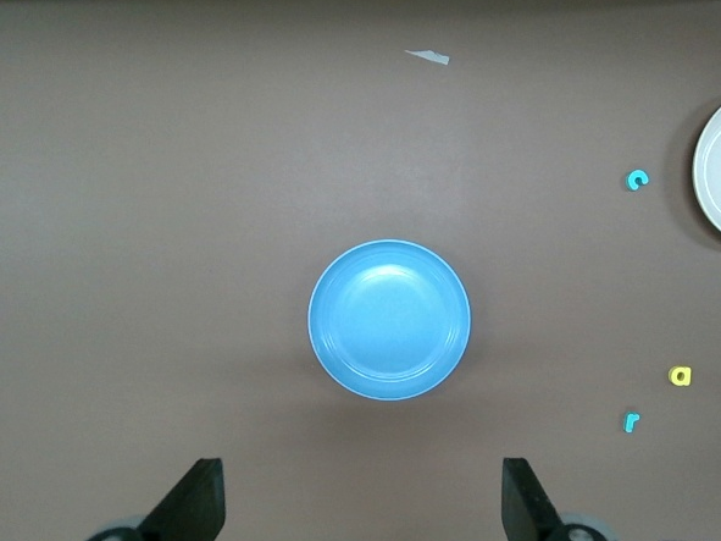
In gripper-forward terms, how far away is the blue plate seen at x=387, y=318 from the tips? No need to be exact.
0.43m.
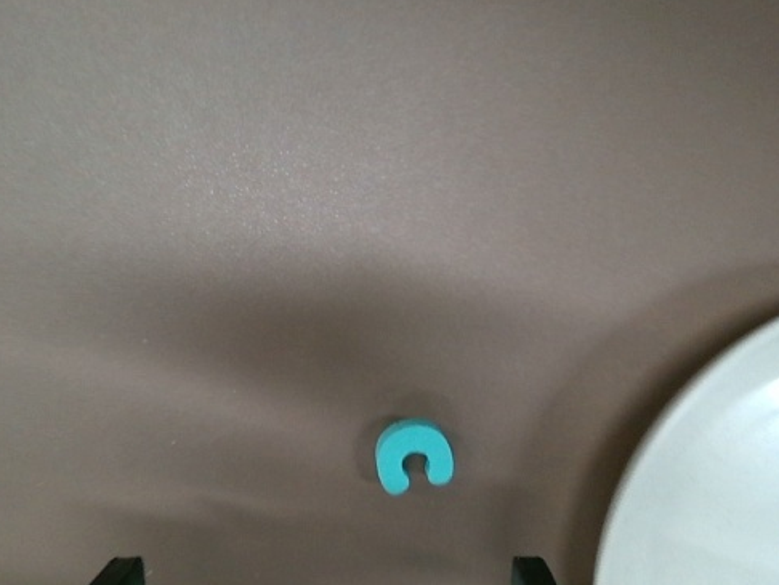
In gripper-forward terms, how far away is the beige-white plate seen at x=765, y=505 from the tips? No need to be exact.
0.05m.
